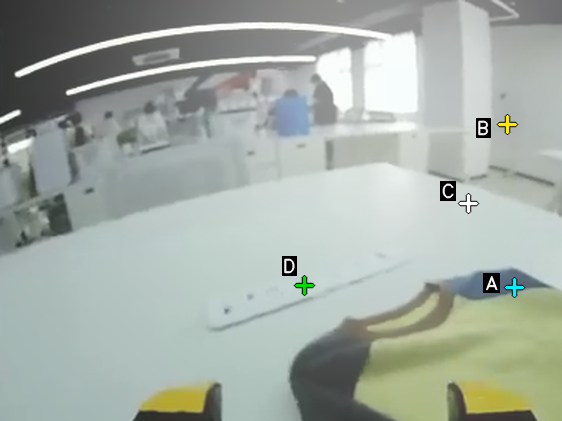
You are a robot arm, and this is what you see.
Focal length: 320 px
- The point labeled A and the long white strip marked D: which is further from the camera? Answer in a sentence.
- I'd go with the long white strip marked D.
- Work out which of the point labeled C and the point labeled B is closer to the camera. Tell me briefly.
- Looks like the point labeled C.
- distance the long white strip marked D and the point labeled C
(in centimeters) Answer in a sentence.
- That's roughly 46.2 centimeters.
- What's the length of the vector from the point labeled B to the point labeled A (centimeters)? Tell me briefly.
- Approximately 479.6 centimeters.
